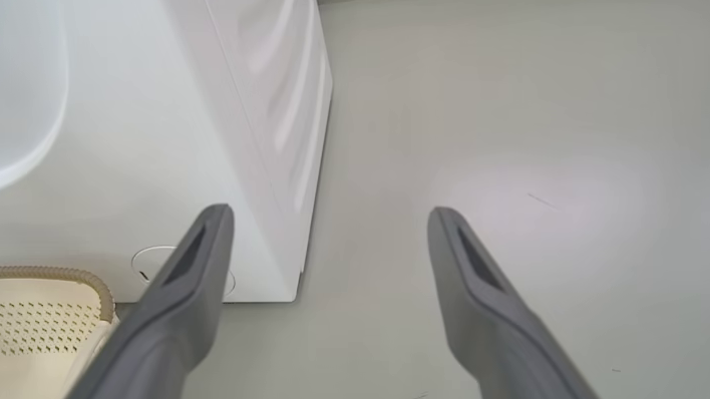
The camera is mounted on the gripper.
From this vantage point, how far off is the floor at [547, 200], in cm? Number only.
56.7
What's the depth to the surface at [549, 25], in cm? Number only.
79.4
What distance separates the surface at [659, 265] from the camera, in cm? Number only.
49.3
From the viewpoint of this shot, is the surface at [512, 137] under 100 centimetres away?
yes
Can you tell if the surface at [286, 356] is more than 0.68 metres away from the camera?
no
